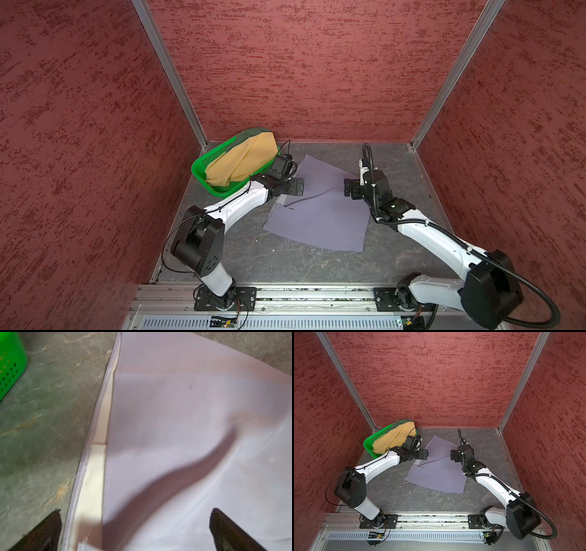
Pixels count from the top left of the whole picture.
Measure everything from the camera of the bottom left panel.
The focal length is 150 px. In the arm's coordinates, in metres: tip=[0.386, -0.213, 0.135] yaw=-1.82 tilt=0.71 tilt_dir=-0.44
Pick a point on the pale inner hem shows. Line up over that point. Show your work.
Pale inner hem shows: at (95, 475)
Spot straight below the gripper: (122, 491)
Error right in the image ≈ -0.039 m
Error up in the image ≈ 0.020 m
Image right, in the arm's axes = (cos(yaw), sin(yaw)) = (cos(-1.82), sin(-1.82)) = (-0.247, -0.969)
Image up, in the arm's axes = (-sin(yaw), cos(yaw)) = (0.969, -0.247)
Move = error right · image right + error up · image up = -0.039 · (-0.247, -0.969) + 0.020 · (0.969, -0.247) = (0.029, 0.033) m
Target = tip + move = (0.386, -0.213) + (0.029, 0.033) = (0.415, -0.180) m
Length of the move = √(0.029² + 0.033²) = 0.044 m
Lined up to begin with (within 0.02 m)? 0.044 ≥ 0.02, so no
